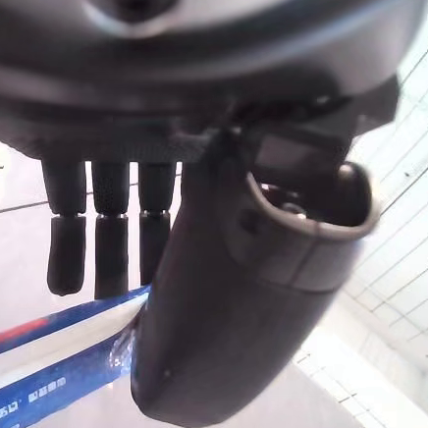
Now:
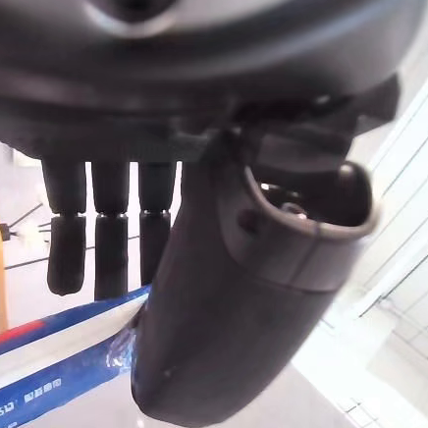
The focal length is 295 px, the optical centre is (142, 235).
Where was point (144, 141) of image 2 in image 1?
on the gripper
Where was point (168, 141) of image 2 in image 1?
on the gripper
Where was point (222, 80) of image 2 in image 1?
on the gripper
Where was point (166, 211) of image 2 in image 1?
on the gripper
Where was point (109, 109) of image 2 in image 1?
on the gripper
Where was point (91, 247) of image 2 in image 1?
moved
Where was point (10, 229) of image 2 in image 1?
moved
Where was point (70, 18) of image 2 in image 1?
on the gripper
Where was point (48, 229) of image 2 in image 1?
moved
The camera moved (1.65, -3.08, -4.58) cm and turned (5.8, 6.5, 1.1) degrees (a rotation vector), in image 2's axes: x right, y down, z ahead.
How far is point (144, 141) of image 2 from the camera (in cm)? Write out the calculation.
Match in image 1: it moves with the camera, so can't triangulate
Depth by eye ≈ 6.3 cm
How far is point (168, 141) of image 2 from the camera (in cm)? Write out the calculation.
Match in image 1: it moves with the camera, so can't triangulate
Depth by eye ≈ 6.5 cm
